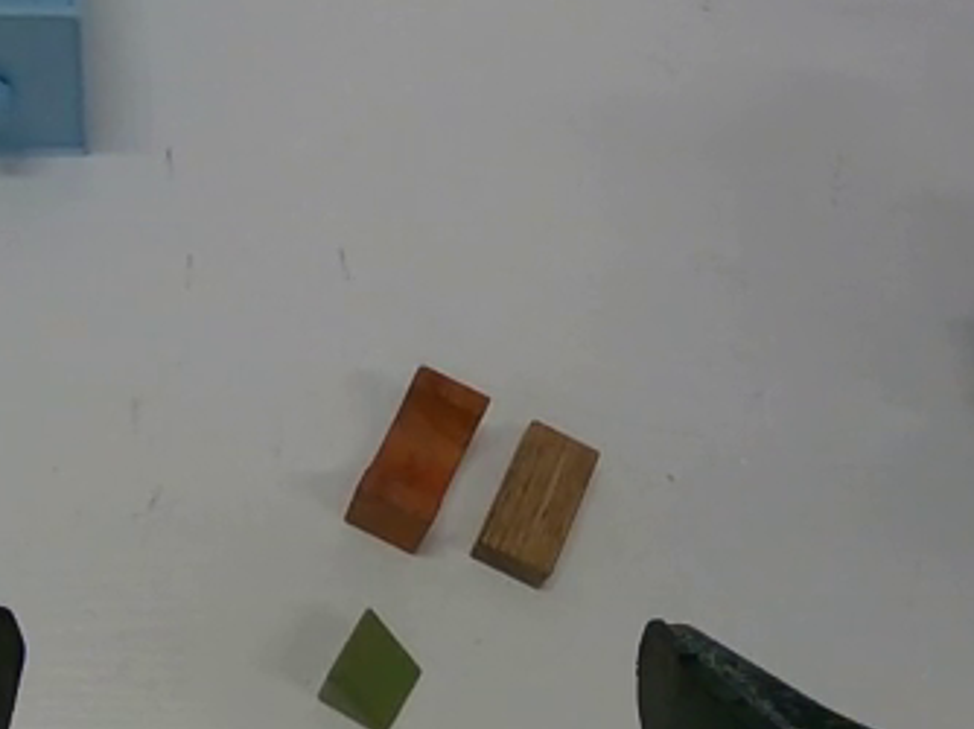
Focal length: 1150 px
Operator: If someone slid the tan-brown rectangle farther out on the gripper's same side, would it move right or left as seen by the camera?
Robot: right
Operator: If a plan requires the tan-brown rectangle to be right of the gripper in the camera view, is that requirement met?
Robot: yes
